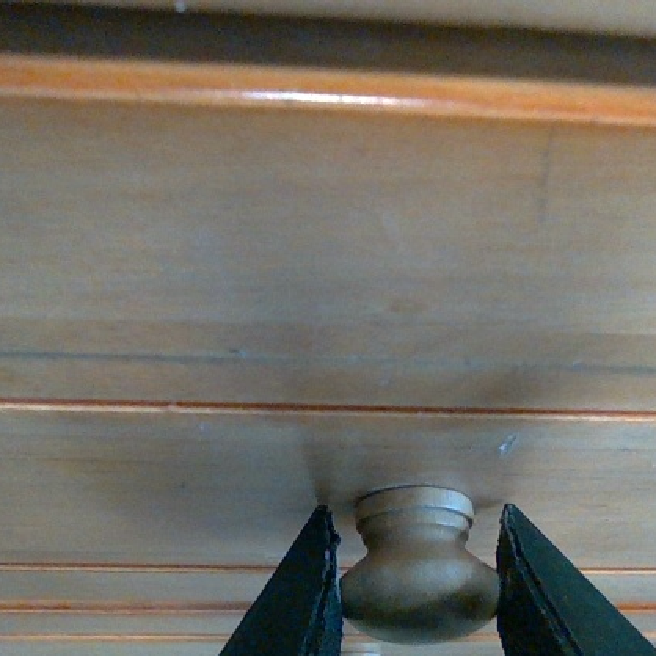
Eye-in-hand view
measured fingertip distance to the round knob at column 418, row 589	18 mm.
